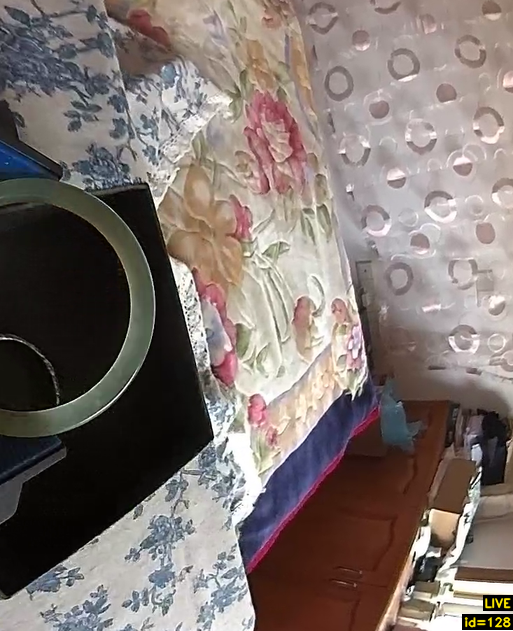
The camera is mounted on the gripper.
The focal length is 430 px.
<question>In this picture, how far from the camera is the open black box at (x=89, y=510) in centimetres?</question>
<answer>15.7 centimeters</answer>
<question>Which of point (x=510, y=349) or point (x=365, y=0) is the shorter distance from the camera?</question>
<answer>point (x=365, y=0)</answer>
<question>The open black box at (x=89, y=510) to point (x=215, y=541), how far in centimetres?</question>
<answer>17.3 centimeters</answer>
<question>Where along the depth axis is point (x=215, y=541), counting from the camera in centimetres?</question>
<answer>29.8 centimeters</answer>
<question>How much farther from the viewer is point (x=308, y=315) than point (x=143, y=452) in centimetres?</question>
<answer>90.0 centimeters</answer>
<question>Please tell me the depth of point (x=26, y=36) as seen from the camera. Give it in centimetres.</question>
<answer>17.6 centimeters</answer>
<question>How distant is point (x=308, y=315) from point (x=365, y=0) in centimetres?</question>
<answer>151.9 centimeters</answer>
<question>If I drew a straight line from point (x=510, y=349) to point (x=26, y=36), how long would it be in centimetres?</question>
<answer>213.4 centimeters</answer>
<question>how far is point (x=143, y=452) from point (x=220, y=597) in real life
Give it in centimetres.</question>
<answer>20.4 centimeters</answer>
